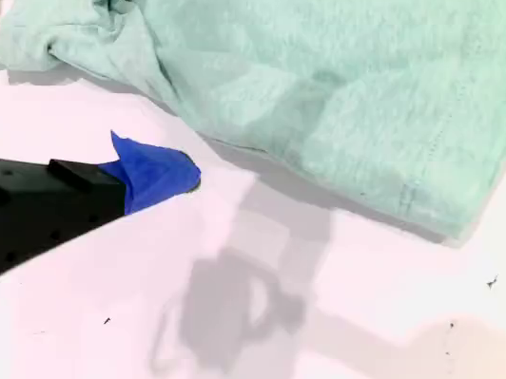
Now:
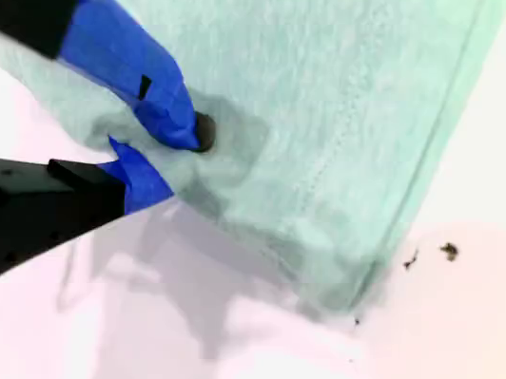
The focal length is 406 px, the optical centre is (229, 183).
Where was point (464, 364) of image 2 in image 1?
out of view
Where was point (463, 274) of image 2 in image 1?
out of view
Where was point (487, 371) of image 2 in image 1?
out of view
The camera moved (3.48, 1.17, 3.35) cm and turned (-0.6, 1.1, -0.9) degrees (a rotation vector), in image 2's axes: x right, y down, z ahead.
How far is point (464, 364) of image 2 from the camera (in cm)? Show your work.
Same point in image 1: out of view, so can't triangulate
Depth by eye ≈ 8.8 cm
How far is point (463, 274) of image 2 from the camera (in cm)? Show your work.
Same point in image 1: out of view, so can't triangulate
Depth by eye ≈ 9.1 cm
